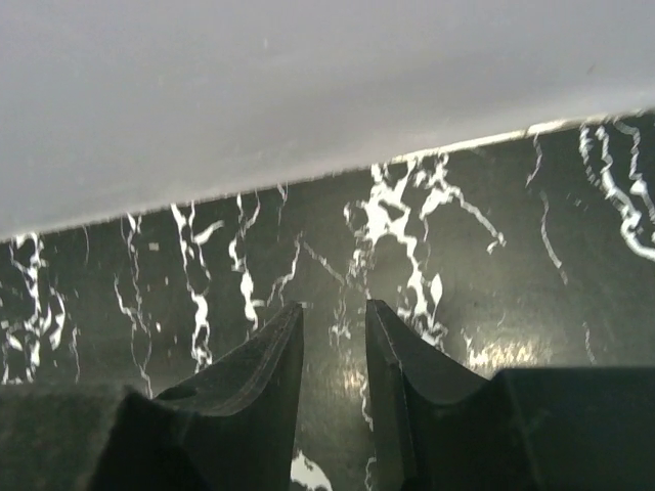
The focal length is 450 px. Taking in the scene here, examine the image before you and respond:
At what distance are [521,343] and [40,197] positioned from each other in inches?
11.95

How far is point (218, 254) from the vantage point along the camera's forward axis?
291 mm

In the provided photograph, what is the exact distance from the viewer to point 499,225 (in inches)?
10.00

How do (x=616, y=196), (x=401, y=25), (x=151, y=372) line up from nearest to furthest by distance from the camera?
1. (x=401, y=25)
2. (x=616, y=196)
3. (x=151, y=372)

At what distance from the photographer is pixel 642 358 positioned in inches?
8.76

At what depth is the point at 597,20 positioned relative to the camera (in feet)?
0.638

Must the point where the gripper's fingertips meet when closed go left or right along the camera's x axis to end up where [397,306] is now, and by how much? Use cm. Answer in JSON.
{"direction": "right", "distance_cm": 3.9}

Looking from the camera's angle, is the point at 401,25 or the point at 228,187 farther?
the point at 228,187

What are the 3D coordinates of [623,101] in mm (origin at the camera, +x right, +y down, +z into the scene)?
(170, -82, 248)

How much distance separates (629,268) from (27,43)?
0.978ft

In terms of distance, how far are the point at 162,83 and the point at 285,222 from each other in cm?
11.3

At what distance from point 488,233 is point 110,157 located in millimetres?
219

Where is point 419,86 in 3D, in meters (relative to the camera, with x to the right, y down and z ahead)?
(0.047, -0.081, 0.225)

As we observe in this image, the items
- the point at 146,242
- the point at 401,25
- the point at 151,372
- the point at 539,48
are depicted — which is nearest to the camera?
the point at 401,25

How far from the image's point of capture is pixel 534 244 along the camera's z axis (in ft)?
0.811

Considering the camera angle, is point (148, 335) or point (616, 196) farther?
point (148, 335)

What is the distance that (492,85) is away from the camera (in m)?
0.231

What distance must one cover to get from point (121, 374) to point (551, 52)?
30.8 centimetres

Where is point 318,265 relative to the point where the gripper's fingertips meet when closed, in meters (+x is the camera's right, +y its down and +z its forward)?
(-0.007, -0.008, 0.124)

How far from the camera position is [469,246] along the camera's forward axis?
25.5 centimetres

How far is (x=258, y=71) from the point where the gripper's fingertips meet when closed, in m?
0.117

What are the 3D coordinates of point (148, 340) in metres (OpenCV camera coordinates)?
(-0.115, 0.061, 0.288)

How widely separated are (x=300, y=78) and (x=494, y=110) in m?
0.117

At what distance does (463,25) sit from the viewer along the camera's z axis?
0.188 metres

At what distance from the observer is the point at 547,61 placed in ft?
0.712

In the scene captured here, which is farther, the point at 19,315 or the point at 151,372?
the point at 19,315

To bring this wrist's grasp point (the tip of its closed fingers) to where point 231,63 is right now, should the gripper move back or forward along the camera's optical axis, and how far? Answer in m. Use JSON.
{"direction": "forward", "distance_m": 0.045}
